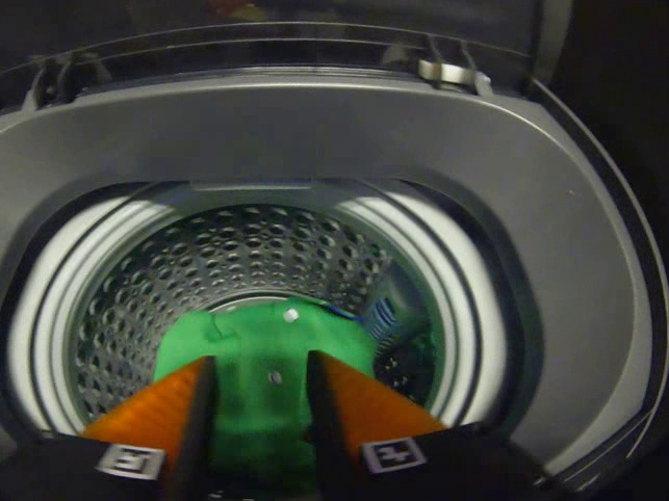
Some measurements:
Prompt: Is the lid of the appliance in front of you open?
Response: Yes, it's open

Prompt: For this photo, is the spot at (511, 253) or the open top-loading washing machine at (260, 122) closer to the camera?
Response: the open top-loading washing machine at (260, 122)

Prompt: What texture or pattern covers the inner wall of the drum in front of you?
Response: Rows of round dimples or holes

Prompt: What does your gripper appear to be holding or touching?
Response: Green fabric, it appears

